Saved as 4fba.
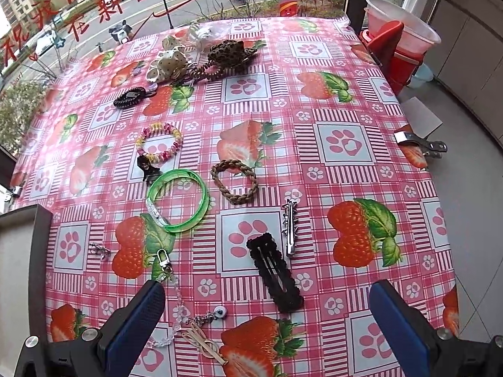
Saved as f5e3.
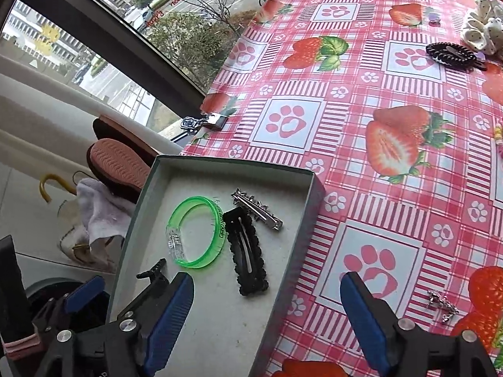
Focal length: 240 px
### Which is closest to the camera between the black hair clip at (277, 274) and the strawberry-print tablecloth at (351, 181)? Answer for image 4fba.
The black hair clip.

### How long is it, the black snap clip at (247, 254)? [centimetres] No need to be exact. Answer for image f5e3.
Probably 8 centimetres.

